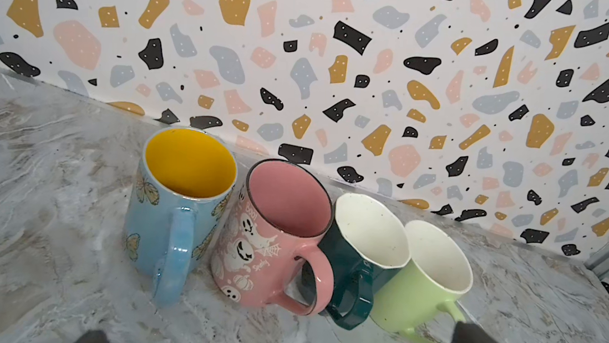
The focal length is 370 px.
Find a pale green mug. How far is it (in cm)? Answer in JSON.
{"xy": [424, 291], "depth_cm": 36.7}
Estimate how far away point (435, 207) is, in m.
0.672
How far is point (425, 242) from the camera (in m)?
0.434
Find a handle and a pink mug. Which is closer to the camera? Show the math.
Handle: pixel (173, 267), depth: about 28.0 cm
Pink mug: pixel (258, 267), depth: about 33.5 cm
Compare the depths: 28.0 < 33.5
Closer to the camera: handle
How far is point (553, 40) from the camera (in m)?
0.500
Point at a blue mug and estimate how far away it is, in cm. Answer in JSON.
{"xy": [187, 168], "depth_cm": 36.7}
